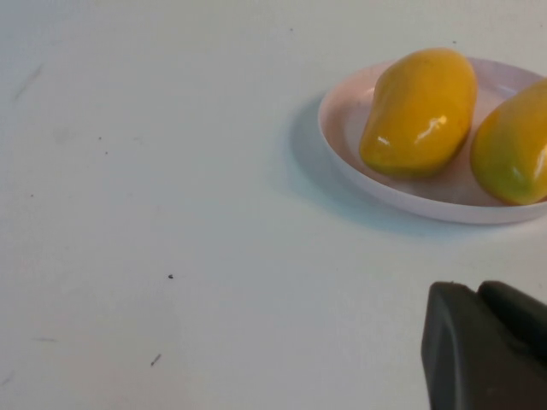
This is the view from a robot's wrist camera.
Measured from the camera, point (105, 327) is 10in away.
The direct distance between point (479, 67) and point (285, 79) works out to 6in.
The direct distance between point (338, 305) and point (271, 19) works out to 15in.
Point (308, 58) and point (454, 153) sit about 8in from each other.
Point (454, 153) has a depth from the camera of 12in.
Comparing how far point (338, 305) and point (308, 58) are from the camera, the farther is point (308, 58).
